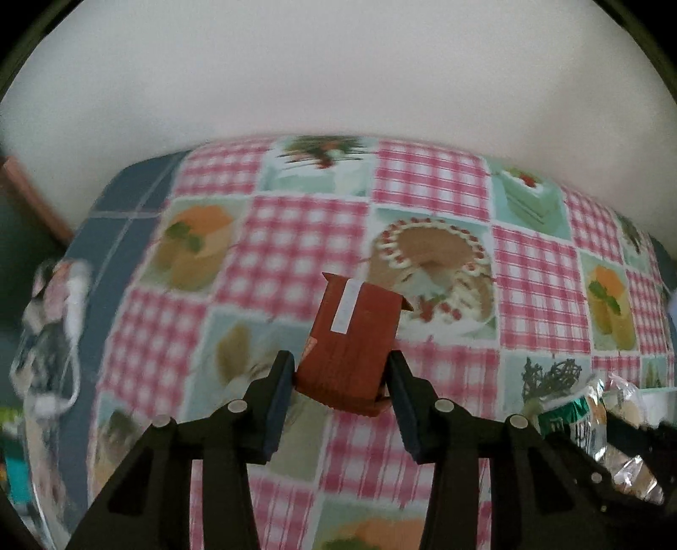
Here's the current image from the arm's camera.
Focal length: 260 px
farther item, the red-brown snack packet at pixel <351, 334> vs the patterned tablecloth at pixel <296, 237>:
the patterned tablecloth
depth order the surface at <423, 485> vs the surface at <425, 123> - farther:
the surface at <425, 123>
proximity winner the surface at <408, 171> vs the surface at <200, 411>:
the surface at <200, 411>
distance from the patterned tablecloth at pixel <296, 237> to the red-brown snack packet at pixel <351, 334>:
14.1 cm
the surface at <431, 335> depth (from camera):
18.7 cm
